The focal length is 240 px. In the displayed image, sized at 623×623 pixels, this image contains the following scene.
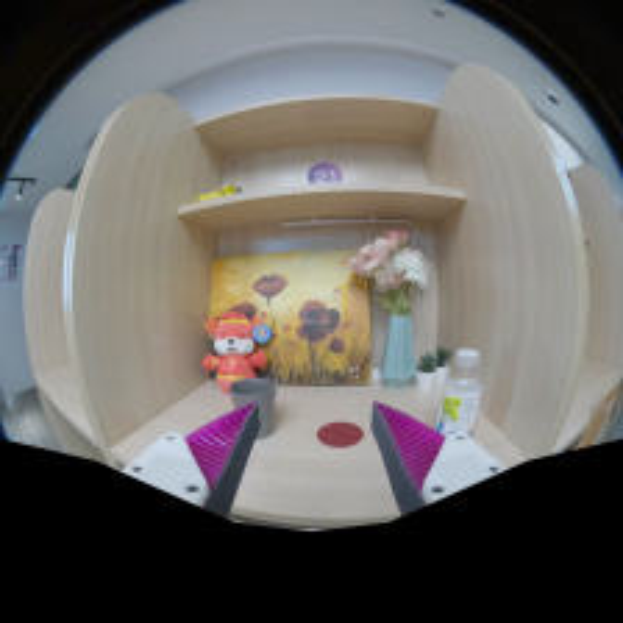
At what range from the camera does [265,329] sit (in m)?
0.669

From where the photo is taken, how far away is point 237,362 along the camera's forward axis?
619 mm

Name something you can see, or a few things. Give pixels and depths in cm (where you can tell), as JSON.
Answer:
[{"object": "small red round coaster", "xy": [340, 435], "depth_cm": 41.8}, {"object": "plastic bottle", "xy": [460, 393], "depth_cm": 29.4}, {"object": "light wooden desk", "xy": [307, 479], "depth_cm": 29.8}, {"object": "grey cup", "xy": [240, 399]}, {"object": "shelf", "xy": [321, 201], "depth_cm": 57.3}]

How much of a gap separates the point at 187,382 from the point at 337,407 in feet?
1.373

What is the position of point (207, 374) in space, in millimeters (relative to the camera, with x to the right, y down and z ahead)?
(-339, 205, 718)

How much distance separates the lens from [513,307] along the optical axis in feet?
1.080

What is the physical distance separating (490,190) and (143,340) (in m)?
0.806

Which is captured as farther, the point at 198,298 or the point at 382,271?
the point at 198,298

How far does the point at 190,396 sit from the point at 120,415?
0.265 m

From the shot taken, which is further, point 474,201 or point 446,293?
point 446,293

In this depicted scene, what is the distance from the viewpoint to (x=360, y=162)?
2.354 ft

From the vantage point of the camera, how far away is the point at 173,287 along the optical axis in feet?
1.842

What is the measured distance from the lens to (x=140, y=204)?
15.69 inches

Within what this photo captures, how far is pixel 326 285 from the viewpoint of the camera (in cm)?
70.8

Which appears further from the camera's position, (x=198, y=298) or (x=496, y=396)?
(x=198, y=298)

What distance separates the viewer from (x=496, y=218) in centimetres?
34.9

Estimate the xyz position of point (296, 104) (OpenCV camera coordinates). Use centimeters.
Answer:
(-4.6, -59.0, 50.1)

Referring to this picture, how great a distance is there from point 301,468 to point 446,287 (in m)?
0.619
